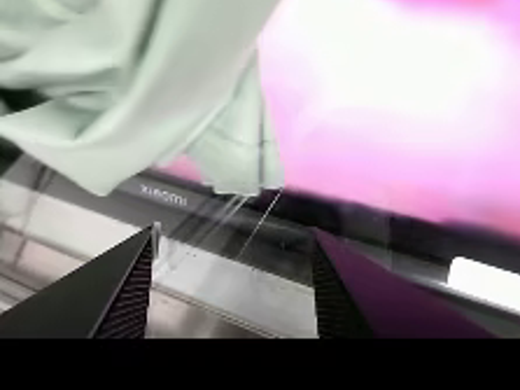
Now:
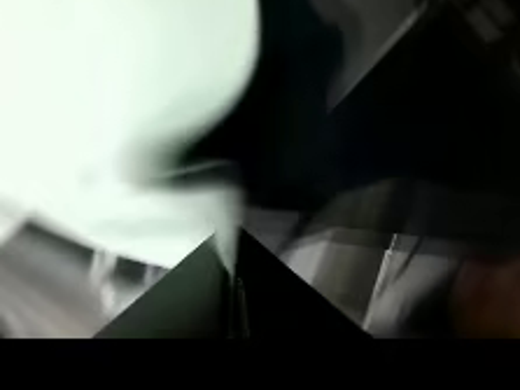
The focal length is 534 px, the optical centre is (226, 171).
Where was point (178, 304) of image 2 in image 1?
on the gripper
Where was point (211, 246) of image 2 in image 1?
on the gripper
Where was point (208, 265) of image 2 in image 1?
on the gripper
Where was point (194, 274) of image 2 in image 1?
on the gripper
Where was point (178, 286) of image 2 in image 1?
on the gripper
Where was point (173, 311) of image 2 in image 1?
on the gripper
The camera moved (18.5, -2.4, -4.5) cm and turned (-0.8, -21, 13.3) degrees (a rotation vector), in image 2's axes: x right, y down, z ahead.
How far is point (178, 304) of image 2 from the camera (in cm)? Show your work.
Same point in image 1: it moves with the camera, so can't triangulate
Depth ~ 13.2 cm
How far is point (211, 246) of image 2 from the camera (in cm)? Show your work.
Same point in image 1: it moves with the camera, so can't triangulate
Depth ~ 17.4 cm
